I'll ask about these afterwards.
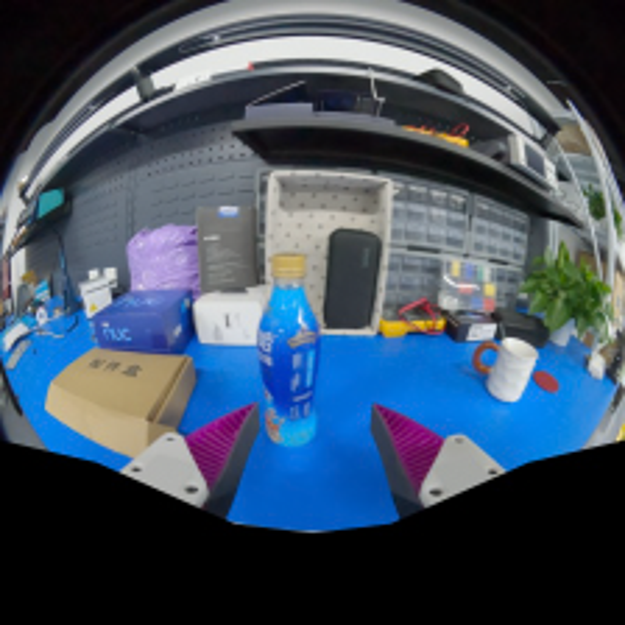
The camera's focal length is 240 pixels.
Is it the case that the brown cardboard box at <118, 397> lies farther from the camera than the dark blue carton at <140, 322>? no
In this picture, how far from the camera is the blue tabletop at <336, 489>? about 7.9 in
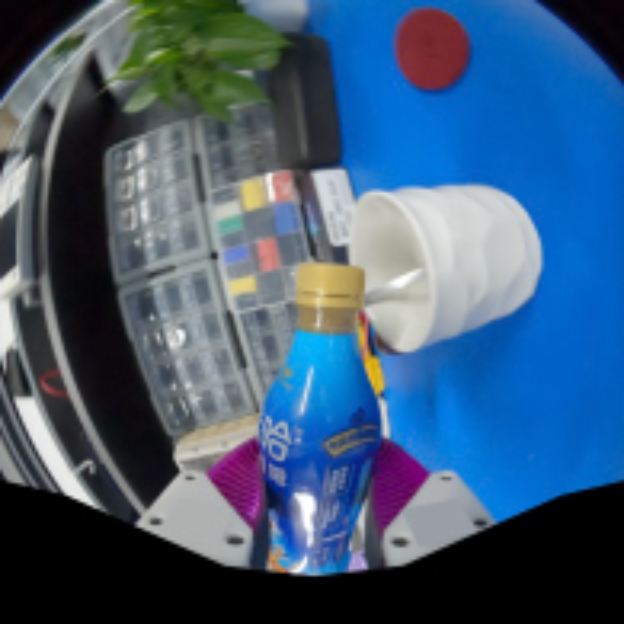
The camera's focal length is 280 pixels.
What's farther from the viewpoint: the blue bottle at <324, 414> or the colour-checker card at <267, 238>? the colour-checker card
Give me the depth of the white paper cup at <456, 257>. about 4.1 in
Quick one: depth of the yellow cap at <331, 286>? about 3.6 in
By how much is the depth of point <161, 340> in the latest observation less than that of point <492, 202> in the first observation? 3.4 in
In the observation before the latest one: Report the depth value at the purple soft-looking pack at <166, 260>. about 20.1 in
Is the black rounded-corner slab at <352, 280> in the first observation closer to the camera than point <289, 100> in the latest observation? no
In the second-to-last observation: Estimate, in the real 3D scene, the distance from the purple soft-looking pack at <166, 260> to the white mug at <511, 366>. about 29.5 in
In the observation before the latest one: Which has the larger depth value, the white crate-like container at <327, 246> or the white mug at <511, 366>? the white crate-like container
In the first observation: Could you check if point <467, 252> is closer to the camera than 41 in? yes
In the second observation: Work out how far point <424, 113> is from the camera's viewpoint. about 6.7 in
